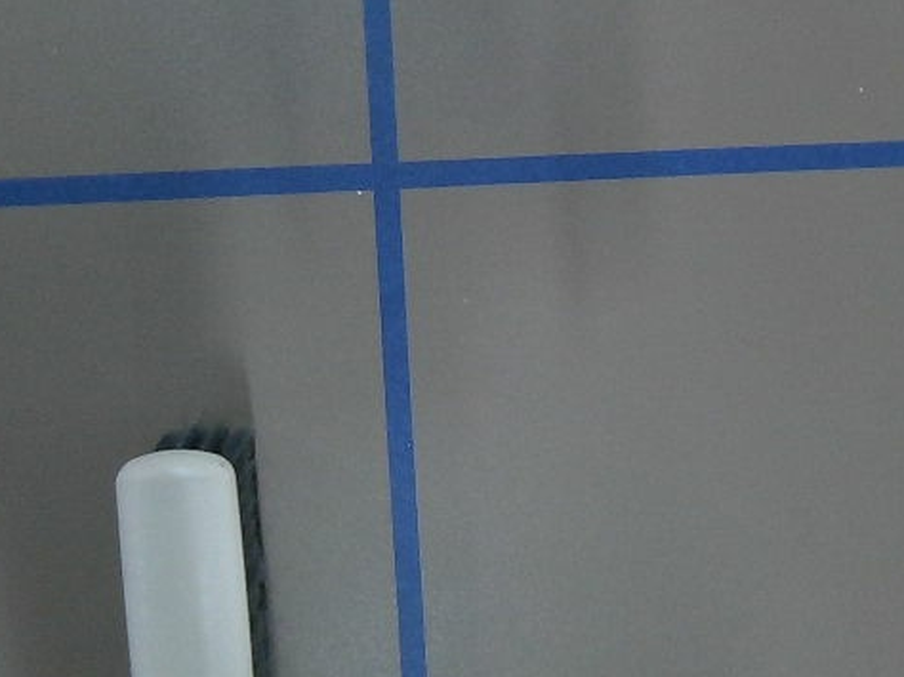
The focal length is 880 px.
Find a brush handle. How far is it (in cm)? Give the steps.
Location: (178, 500)
Endpoints: (131, 649), (248, 639)
Size in pixels = sqrt((248 - 131)**2 + (649 - 639)**2) = 117 px
True size ~ 3.7 cm
Depth = focal length * true size / size in pixels = 880 * 3.7 / 117 = 27.8 cm
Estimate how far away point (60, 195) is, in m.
0.321
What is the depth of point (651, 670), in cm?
35.5
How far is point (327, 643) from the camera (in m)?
0.344
